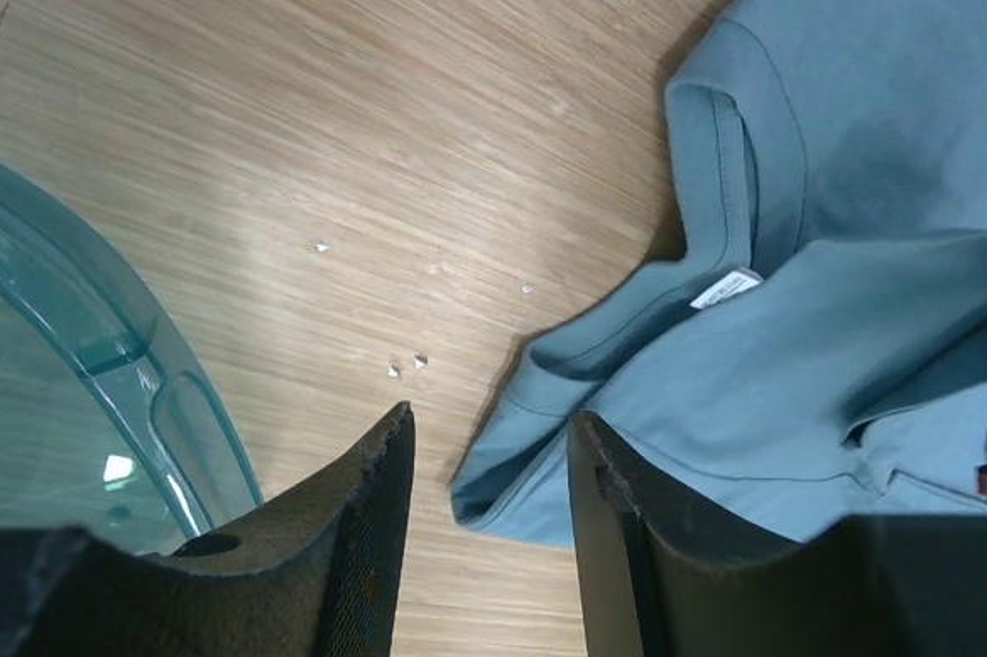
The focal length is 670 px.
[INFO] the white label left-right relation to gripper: Right.
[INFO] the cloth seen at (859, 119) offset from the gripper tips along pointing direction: 161 mm.
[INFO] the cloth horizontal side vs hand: Right.
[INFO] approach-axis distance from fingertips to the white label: 110 mm.
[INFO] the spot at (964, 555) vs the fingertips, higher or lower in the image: Lower.
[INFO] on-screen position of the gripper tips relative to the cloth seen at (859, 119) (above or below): Below.
